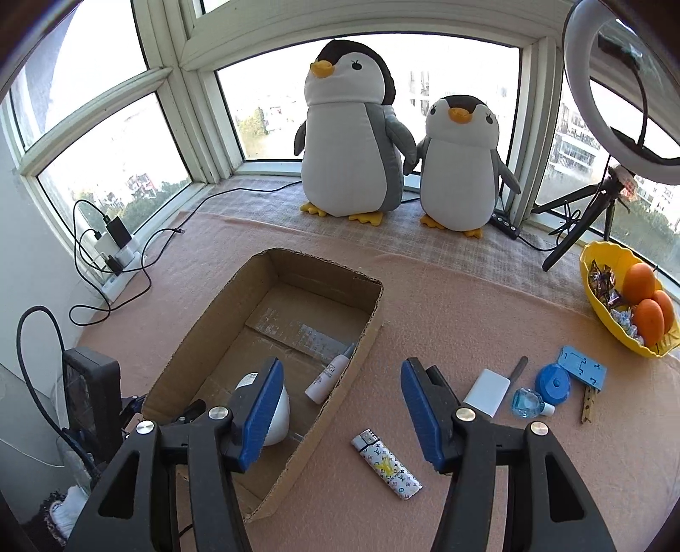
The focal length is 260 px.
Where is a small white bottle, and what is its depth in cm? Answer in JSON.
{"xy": [327, 377], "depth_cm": 24.7}
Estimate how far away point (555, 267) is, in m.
0.321
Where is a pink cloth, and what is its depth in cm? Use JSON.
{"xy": [446, 306], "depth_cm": 30.8}
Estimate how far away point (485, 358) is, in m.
0.260
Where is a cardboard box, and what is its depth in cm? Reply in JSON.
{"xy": [361, 339], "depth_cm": 22.4}
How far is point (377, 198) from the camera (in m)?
0.394
